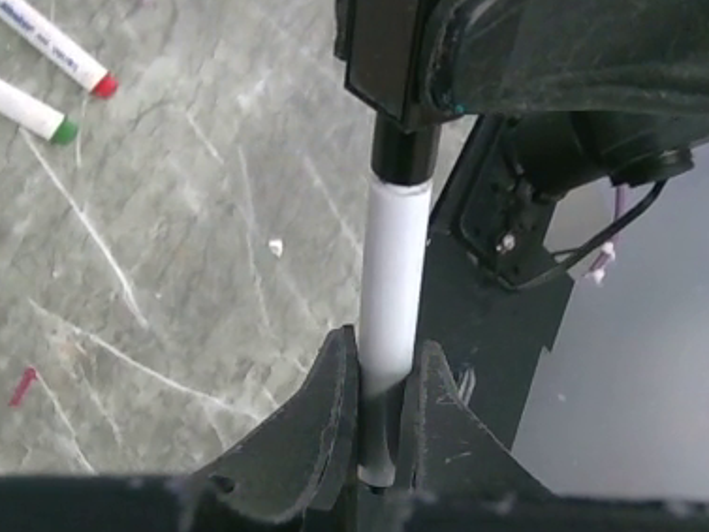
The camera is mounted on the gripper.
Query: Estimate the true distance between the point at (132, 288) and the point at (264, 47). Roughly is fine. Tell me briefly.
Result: The Euclidean distance from the point at (132, 288) to the point at (264, 47) measures 16 cm.
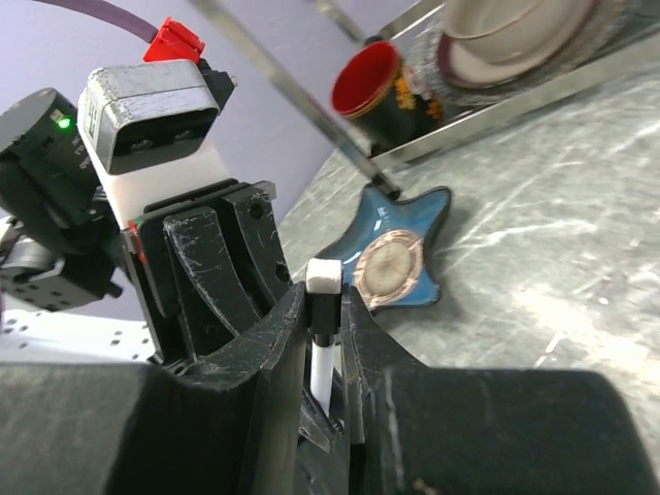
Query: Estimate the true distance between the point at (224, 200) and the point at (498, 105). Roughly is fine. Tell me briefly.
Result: The Euclidean distance from the point at (224, 200) to the point at (498, 105) measures 38 cm.
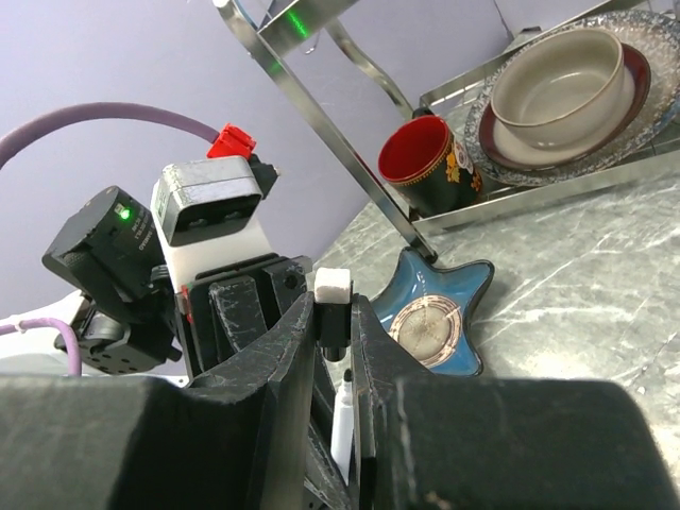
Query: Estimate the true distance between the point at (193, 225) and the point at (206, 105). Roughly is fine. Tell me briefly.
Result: The Euclidean distance from the point at (193, 225) to the point at (206, 105) measures 49 cm.
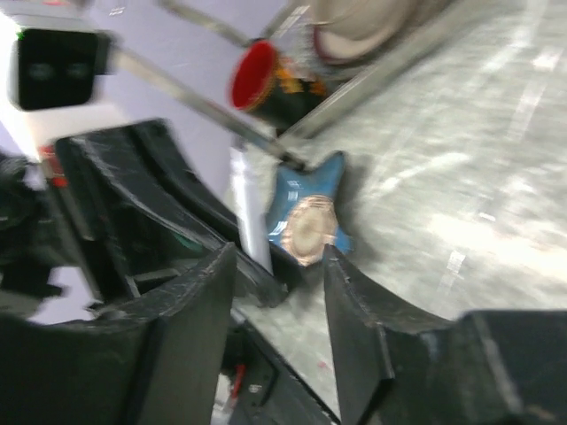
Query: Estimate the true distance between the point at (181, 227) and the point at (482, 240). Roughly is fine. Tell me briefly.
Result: The Euclidean distance from the point at (181, 227) to the point at (482, 240) measures 28 cm.
